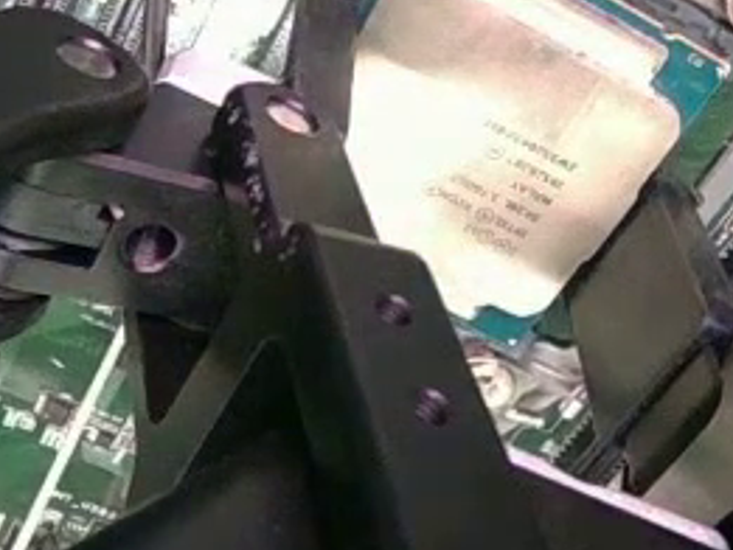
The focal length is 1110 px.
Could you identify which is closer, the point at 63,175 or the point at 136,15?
the point at 63,175

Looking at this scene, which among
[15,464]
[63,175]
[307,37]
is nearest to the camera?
[63,175]

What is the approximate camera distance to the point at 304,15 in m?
0.14

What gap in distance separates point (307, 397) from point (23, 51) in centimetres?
4.4

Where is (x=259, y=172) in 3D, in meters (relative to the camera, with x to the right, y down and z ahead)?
(-0.010, -0.010, 0.103)

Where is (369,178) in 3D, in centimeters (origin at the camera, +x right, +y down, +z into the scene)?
(0.0, -1.3, 14.9)

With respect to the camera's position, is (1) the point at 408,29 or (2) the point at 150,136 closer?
(2) the point at 150,136

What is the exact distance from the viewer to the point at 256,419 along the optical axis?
0.310 ft

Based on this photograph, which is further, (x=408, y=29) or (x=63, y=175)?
(x=408, y=29)

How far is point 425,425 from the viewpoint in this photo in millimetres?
77

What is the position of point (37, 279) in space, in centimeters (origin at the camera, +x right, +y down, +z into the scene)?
(-3.1, 0.0, 10.6)

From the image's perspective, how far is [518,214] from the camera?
0.15 meters

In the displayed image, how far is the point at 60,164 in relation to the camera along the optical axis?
0.10 m

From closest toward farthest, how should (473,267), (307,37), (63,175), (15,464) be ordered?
(63,175) → (307,37) → (473,267) → (15,464)

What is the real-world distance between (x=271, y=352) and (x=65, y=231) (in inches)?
1.04

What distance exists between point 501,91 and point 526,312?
34 millimetres

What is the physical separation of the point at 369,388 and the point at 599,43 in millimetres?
78

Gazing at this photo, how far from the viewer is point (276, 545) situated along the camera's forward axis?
0.240 feet

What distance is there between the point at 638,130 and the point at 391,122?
1.27 inches

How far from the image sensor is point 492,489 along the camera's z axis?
0.07 m

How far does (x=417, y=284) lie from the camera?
9.0cm

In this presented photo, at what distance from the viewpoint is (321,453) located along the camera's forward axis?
78mm
